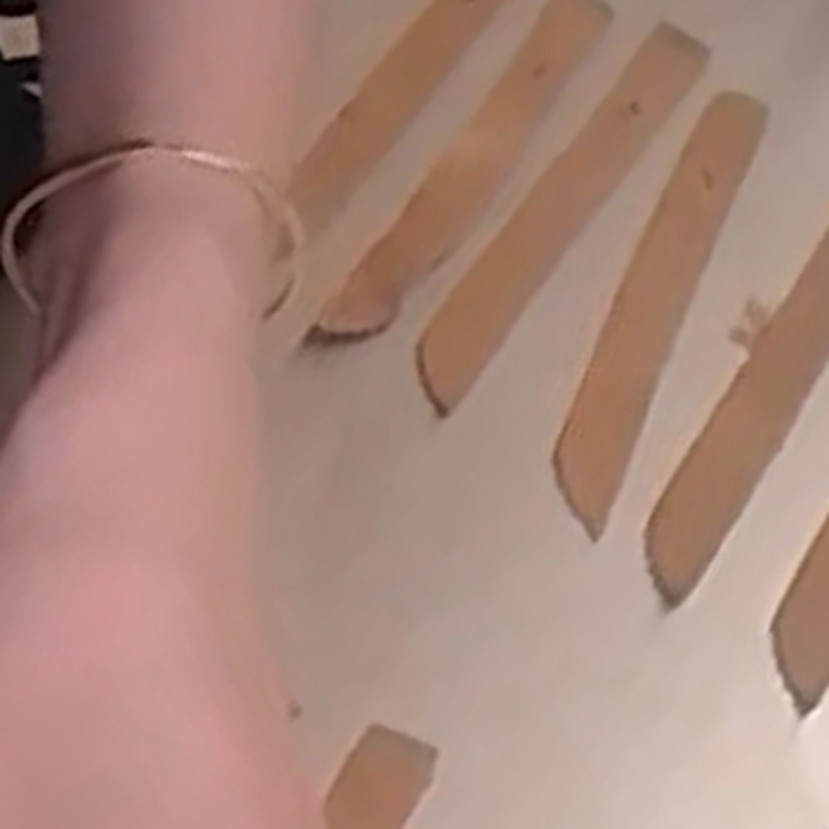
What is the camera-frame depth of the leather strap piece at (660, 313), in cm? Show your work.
Opposite edges: (737, 93), (569, 511)
True size parallel to the image plane ≈ 10.8 cm
Size in pixels = √((737 − 569)² + (511 − 93)²) = 450 px
Focal length ≈ 1860 px
Distance = focal length × true size / size in pixels = 1860 × 10.8 / 450 = 44.6 cm
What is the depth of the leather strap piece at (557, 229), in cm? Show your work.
Opposite edges: (686, 32), (425, 390)
True size parallel to the image plane ≈ 10.9 cm
Size in pixels = √((686 − 425)² + (390 − 32)²) = 443 px
Distance = focal length × true size / size in pixels = 1860 × 10.9 / 443 = 45.8 cm
